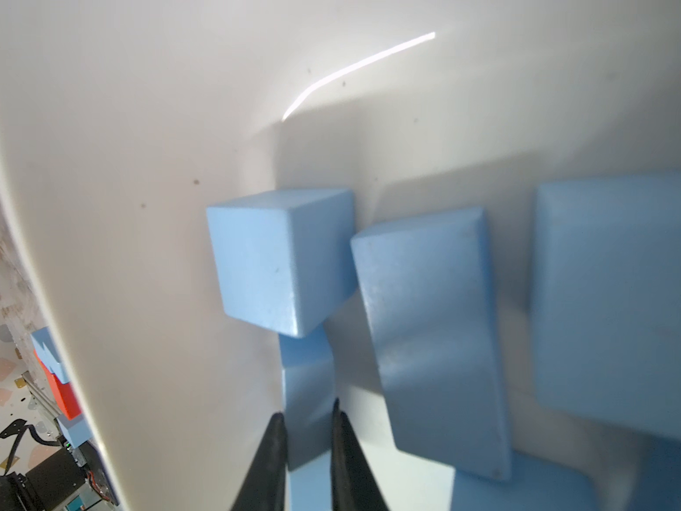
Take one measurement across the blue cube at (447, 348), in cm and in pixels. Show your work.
True span ≈ 2.8 cm
Endpoints: (375, 357), (497, 342)
Apparent span = √((497 − 375)² + (357 − 342)²) = 123 px
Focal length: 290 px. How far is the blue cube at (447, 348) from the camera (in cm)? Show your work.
Depth = focal length × true span ÷ apparent span = 290 × 2.8 ÷ 123 = 6.6 cm
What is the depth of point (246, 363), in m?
0.106
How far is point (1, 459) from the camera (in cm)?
61.5
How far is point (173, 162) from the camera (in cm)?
7.4
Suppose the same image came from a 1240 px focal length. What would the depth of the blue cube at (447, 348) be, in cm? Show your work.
Depth = focal length × true span ÷ apparent span = 1240 × 2.8 ÷ 123 = 28.2 cm
